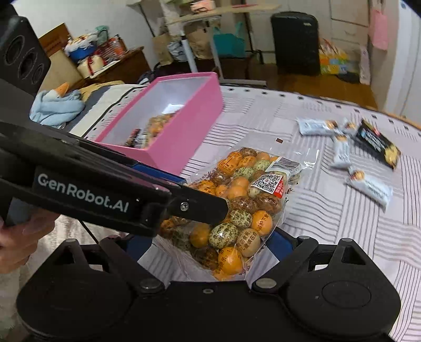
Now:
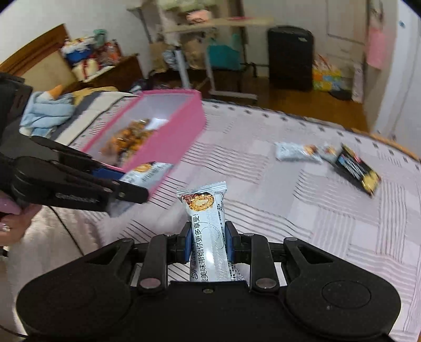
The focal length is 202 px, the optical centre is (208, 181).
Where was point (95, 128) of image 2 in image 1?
[107, 120]
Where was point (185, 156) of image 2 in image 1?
[207, 137]
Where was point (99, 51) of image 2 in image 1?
[102, 47]
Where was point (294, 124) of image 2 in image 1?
[311, 102]
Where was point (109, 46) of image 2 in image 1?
[113, 41]
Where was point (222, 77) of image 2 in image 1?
[229, 65]
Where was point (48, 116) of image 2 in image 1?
[57, 113]
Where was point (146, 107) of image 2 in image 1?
[160, 93]
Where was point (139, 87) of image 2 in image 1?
[148, 80]
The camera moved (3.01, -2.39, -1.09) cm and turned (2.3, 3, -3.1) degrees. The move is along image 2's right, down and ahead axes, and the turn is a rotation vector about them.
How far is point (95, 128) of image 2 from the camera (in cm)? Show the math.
In image 1: (107, 120)
Lens distortion: too large to triangulate
Estimated depth ≈ 69.3 cm
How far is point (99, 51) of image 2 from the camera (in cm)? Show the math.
In image 1: (102, 47)
Lens distortion: too large to triangulate
Estimated depth ≈ 112.4 cm
